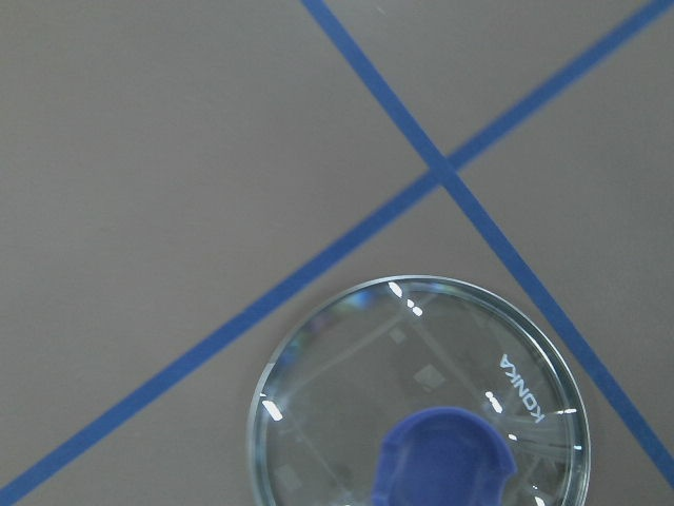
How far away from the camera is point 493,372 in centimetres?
25.7

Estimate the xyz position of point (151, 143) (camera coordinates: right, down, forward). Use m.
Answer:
(-0.099, -0.059, 0.260)

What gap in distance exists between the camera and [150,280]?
0.839 feet

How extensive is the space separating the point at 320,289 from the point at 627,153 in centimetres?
18.4

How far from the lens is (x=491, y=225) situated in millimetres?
263

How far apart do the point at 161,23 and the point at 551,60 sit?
214mm

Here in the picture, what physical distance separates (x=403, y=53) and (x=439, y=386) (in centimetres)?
18.0

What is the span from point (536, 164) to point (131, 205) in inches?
8.60

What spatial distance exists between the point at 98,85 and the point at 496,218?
225 mm

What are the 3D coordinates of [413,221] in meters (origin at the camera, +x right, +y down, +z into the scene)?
(0.041, -0.018, 0.262)

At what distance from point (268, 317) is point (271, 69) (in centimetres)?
13.4

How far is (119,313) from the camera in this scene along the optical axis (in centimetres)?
25.4

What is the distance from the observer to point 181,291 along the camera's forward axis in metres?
0.256

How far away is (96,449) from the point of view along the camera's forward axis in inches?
9.84

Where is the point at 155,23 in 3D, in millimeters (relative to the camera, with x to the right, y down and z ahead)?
(-98, -125, 264)

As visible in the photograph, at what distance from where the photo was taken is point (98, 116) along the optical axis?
26.0cm

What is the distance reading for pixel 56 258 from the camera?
0.837 ft

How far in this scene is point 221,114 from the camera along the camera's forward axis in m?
0.262
